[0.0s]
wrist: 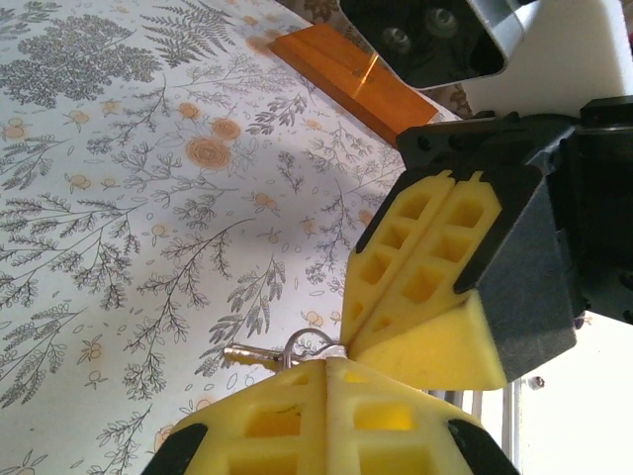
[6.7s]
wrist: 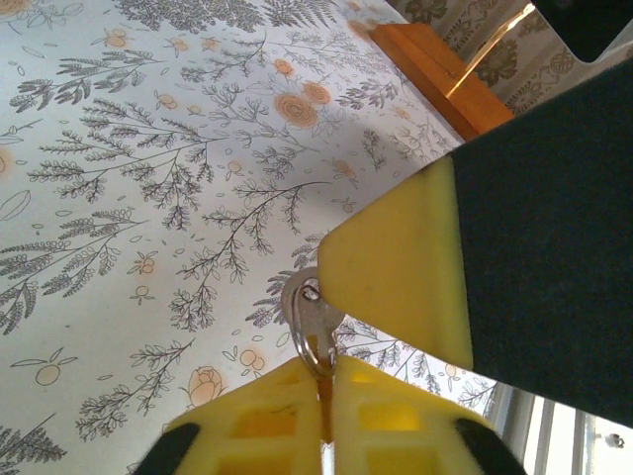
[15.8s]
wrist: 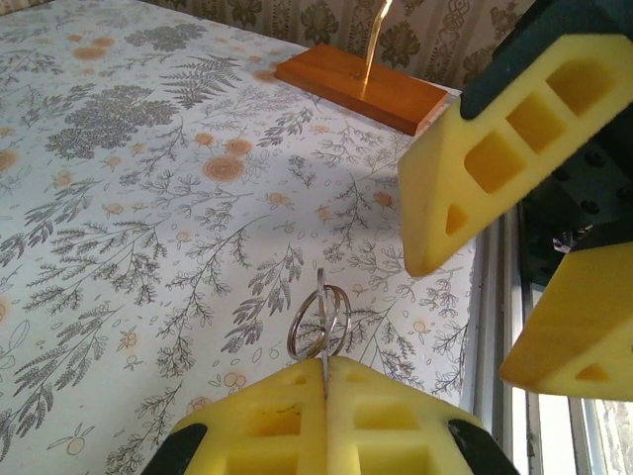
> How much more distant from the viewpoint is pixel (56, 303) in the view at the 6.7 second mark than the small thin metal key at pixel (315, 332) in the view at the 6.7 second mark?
About 8.5 cm
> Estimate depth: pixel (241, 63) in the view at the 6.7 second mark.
About 33.1 cm
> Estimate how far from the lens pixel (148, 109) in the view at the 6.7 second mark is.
About 25.9 cm
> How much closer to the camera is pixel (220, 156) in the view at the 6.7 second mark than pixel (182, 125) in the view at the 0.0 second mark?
9.1 cm
